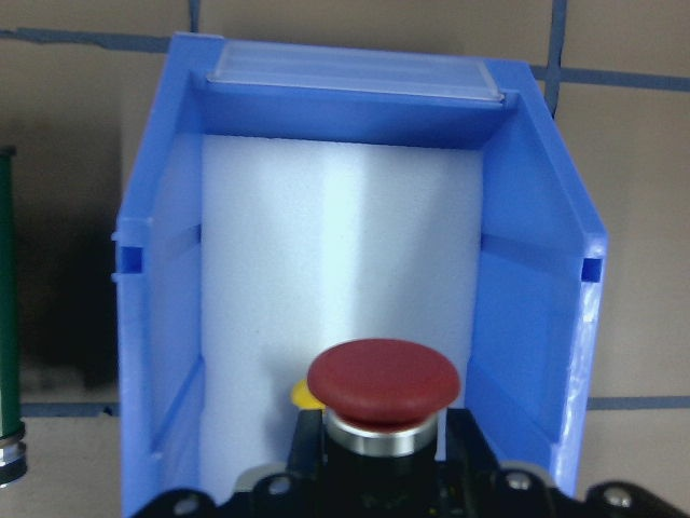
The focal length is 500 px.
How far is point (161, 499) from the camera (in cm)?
10.5
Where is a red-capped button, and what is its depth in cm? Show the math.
Pixel: (384, 383)
Edge pixels: (308, 384), (459, 384)
Span in the image = 459 − 308 = 151 px
Real span ≈ 4.2 cm
Distance from the camera = focal length × real span ÷ span in the image = 500 × 4.2 ÷ 151 = 13.9 cm
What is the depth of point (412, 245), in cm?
31.6
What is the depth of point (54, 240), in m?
0.320
